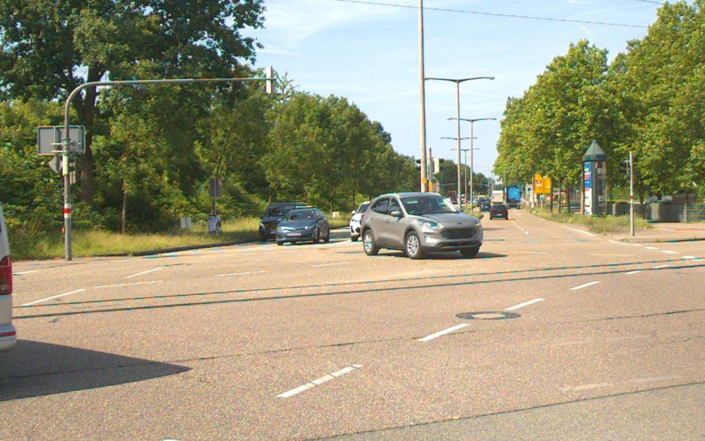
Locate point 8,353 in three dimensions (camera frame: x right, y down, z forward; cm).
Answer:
(-277, 103, 813)

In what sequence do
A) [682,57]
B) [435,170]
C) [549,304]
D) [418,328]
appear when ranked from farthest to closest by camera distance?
[682,57], [435,170], [549,304], [418,328]

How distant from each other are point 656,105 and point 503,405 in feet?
220

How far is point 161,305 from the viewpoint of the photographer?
605 inches

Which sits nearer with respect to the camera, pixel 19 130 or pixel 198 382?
pixel 198 382

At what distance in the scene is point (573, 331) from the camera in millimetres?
11060

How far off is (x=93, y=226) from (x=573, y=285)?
36.3 metres

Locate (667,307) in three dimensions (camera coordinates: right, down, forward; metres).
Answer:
(4.31, 1.14, 13.08)

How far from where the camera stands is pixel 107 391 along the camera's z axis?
830cm

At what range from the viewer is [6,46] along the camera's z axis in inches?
2029

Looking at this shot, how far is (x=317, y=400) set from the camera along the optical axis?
7.79 meters

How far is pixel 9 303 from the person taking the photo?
8198 mm

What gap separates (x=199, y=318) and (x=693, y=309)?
21.8 ft

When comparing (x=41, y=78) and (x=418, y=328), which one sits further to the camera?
(x=41, y=78)

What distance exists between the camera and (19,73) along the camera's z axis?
4842 cm

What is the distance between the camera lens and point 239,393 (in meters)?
8.23

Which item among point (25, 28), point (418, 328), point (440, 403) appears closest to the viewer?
point (440, 403)

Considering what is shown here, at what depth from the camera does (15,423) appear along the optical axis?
752 centimetres

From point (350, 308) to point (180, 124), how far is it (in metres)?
32.8

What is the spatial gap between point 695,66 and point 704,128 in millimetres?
4268

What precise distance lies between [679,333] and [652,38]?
65.9 metres

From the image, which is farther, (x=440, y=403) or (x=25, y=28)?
(x=25, y=28)

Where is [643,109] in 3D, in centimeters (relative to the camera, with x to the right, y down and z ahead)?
(2229, -808, 7315)
